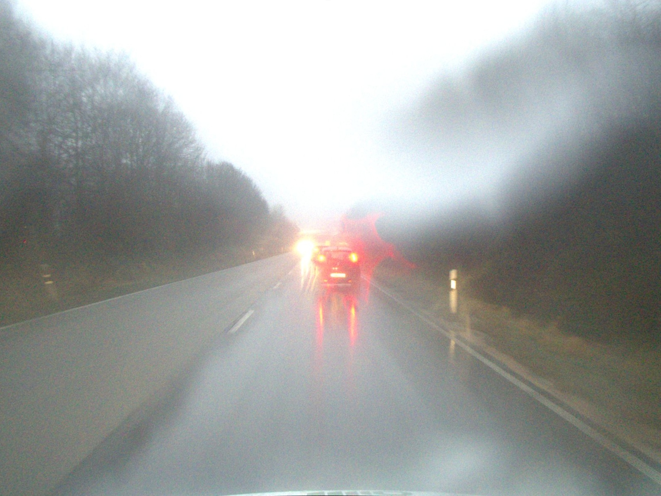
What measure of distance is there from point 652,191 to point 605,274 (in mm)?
3843

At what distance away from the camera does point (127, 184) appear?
111ft

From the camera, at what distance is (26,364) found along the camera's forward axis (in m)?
8.31

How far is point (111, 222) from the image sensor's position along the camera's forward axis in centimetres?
3133

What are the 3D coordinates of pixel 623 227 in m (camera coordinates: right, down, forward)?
(6.76, -0.44, 15.43)

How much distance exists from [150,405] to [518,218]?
20.9m

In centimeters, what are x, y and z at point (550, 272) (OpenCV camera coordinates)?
(688, 72, 2092)

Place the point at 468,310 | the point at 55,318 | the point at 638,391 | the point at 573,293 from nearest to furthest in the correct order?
1. the point at 638,391
2. the point at 55,318
3. the point at 468,310
4. the point at 573,293

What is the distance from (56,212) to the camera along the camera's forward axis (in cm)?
2409

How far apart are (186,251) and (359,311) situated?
28.4 m

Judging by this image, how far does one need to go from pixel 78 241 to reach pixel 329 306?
10384 mm

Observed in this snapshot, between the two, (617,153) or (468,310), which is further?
(617,153)

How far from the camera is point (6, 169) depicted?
21192mm

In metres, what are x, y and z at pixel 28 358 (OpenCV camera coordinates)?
(-4.06, 1.41, 8.94)

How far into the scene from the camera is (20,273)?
20.6m

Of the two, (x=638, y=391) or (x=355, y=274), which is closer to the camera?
(x=638, y=391)

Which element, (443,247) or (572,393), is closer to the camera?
(572,393)

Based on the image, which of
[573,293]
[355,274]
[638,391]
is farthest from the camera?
[355,274]

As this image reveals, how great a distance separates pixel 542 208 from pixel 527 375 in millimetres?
17190

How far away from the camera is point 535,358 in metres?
9.44

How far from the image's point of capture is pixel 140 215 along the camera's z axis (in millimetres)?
37400

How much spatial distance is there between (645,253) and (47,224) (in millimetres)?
19595

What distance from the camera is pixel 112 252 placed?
103ft
